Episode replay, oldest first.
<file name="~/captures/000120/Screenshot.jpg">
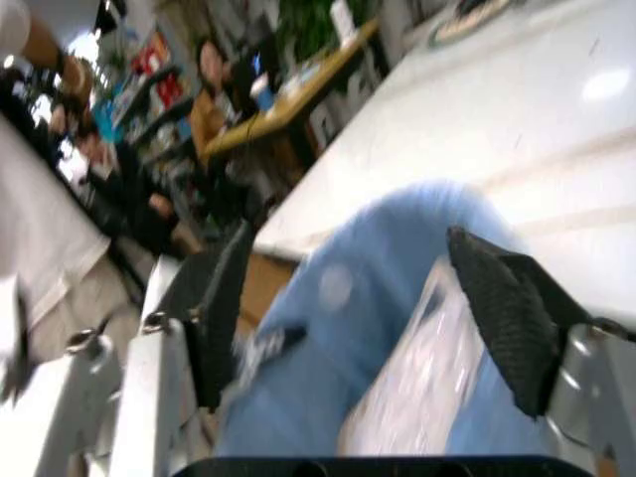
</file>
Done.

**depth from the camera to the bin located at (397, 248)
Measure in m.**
Looks like 0.298 m.

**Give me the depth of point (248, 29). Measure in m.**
I'd say 3.120 m.

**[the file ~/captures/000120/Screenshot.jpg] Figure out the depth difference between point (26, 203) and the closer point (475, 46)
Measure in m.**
0.146 m.

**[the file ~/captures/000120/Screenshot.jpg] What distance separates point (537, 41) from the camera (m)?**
I'd estimate 0.501 m.

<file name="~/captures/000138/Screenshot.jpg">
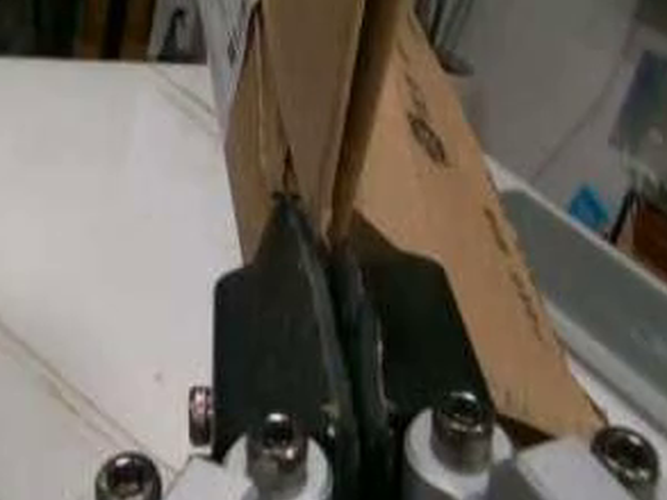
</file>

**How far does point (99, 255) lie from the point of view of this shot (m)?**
The camera is 0.515 m from point (99, 255).

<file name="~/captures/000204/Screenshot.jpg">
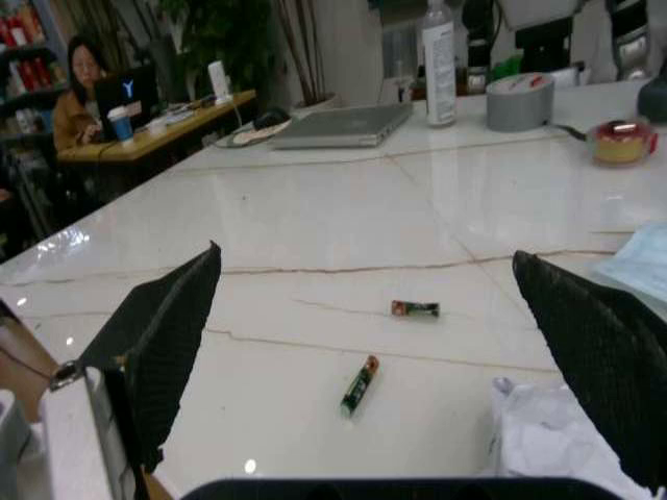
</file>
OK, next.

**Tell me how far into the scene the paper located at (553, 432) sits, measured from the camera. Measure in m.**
0.155 m from the camera.

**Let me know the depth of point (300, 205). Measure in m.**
That's 0.549 m.

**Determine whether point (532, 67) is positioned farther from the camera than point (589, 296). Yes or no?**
yes

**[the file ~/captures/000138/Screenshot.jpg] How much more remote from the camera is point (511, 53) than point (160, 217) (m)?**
Point (511, 53) is 2.081 m farther back.

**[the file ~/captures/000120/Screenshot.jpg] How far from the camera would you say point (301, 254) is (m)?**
0.487 m, roughly.

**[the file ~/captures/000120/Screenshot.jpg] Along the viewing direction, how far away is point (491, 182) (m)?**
It's roughly 0.354 m from the lens.

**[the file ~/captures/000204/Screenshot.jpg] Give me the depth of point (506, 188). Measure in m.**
0.426 m from the camera.

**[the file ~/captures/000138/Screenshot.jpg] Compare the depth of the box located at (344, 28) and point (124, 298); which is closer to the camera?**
The box located at (344, 28) is the nearer one.

